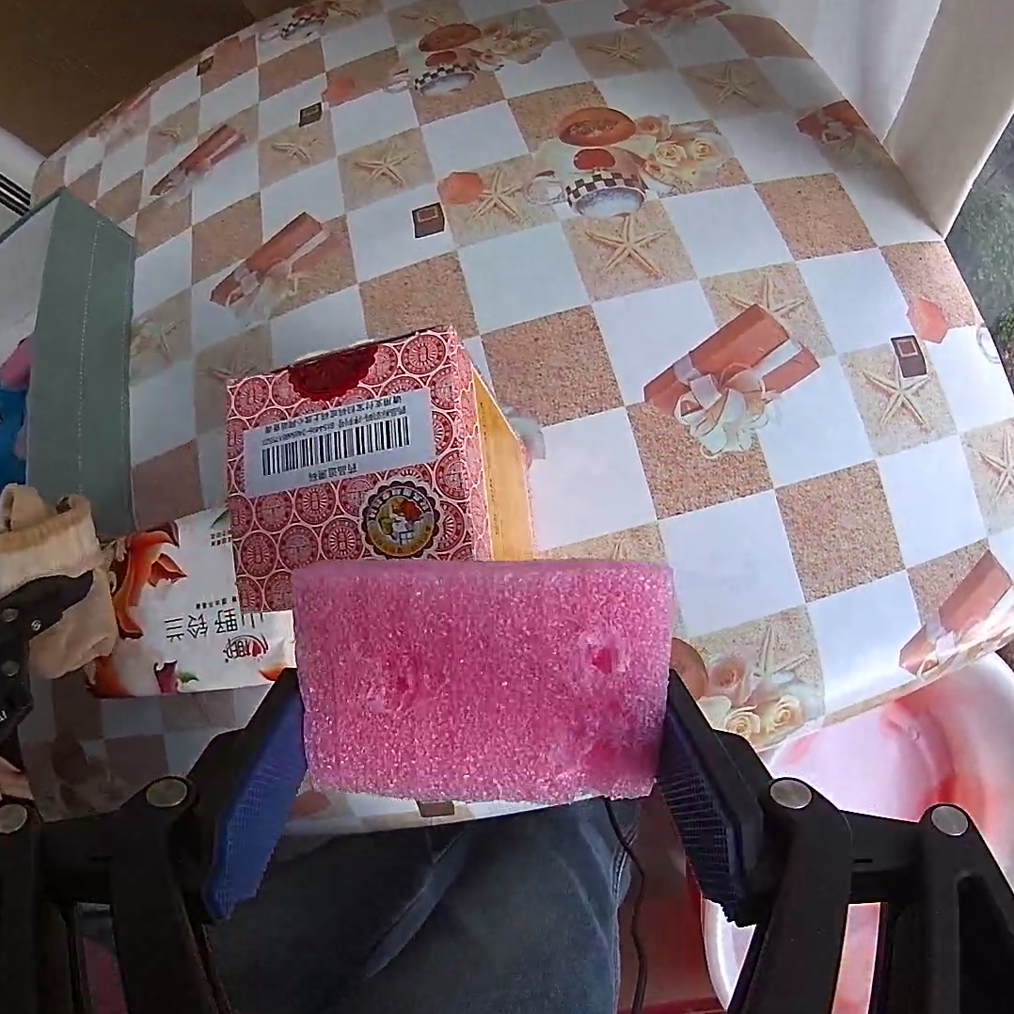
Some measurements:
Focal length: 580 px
Width across the pink sponge, please. [inches]

1.8 inches.

Determine whether the pink sponge or the beige cloth located at x=37, y=539 is closer to the camera.

The pink sponge.

Measure how far the pink sponge located at x=444, y=679 and the beige cloth located at x=37, y=539 are from each other. [inches]

6.8 inches.

